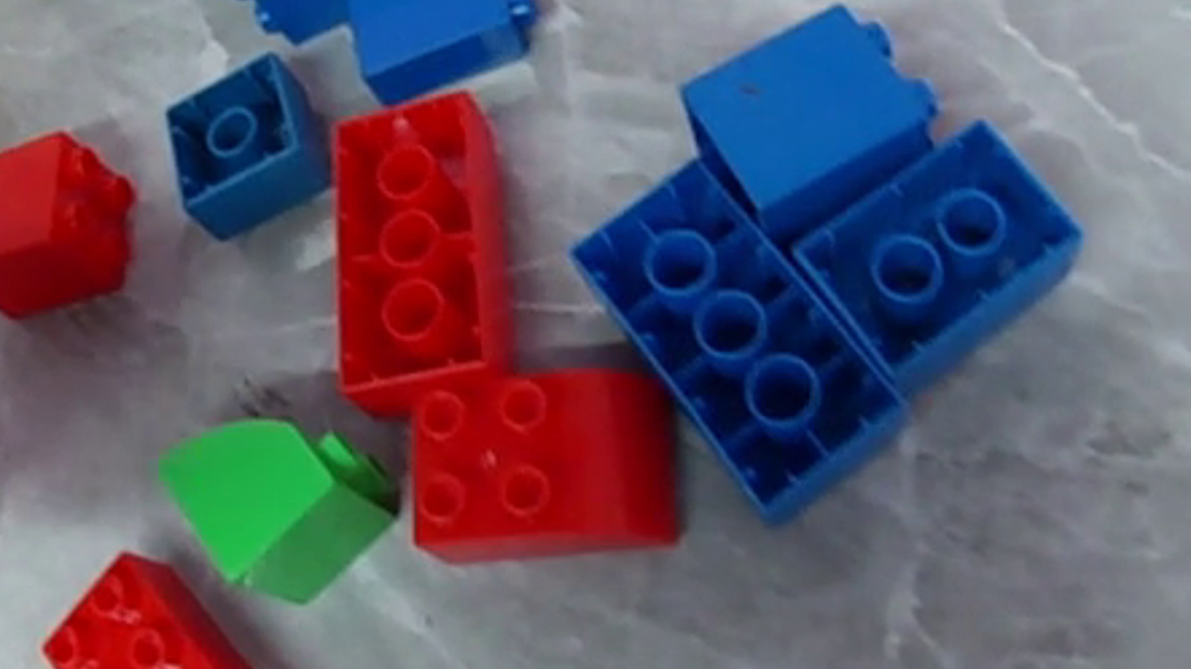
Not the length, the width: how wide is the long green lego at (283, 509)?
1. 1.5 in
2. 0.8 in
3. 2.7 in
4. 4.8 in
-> 1
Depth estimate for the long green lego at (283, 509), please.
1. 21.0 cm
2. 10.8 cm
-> 1
